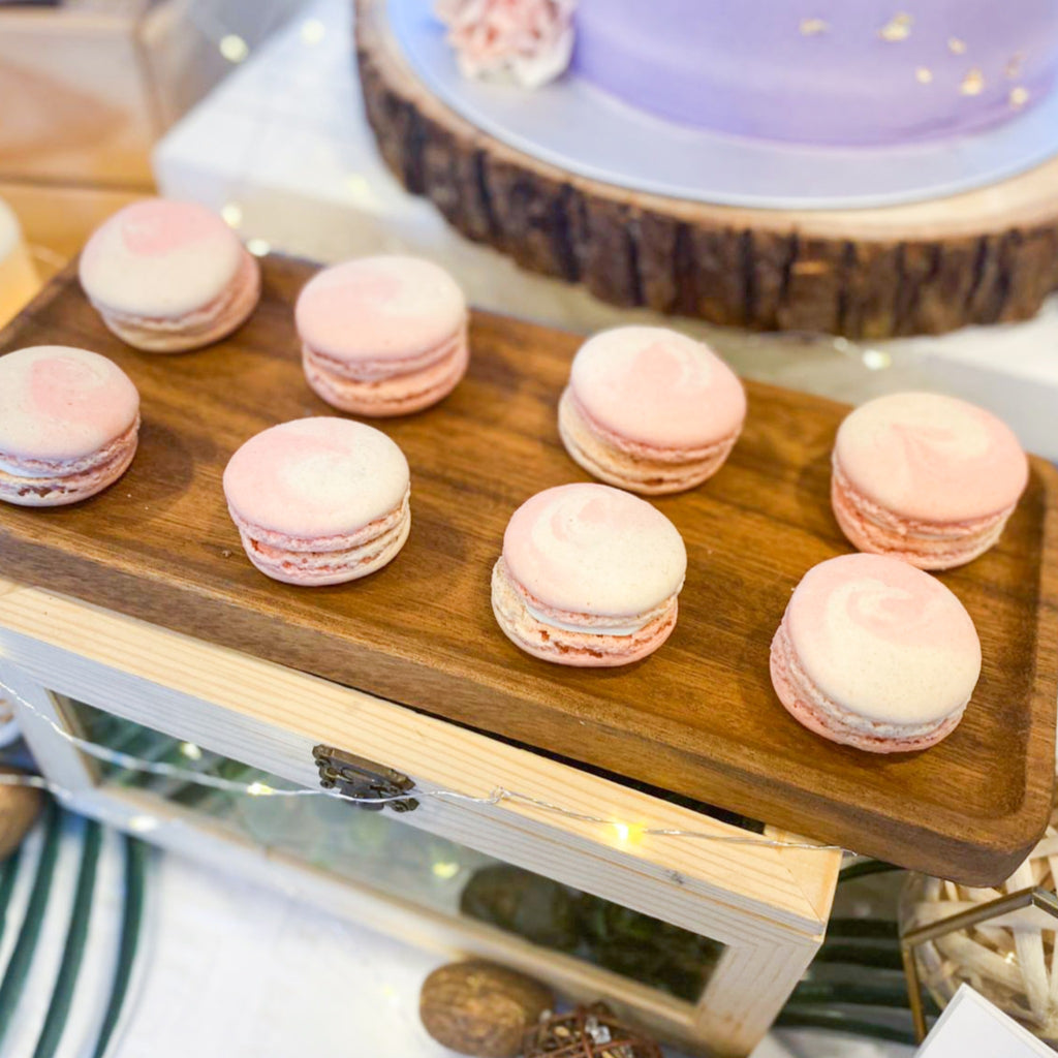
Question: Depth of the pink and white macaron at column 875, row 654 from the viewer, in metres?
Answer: It's roughly 0.365 metres from the lens.

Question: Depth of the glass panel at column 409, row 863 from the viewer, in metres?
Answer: It's roughly 0.445 metres from the lens.

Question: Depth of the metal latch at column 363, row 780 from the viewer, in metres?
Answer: It's roughly 0.388 metres from the lens.

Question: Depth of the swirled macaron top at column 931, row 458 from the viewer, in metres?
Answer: It's roughly 0.403 metres from the lens.

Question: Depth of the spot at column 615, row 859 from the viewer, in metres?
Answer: It's roughly 0.377 metres from the lens.

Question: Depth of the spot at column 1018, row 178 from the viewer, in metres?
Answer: It's roughly 0.471 metres from the lens.

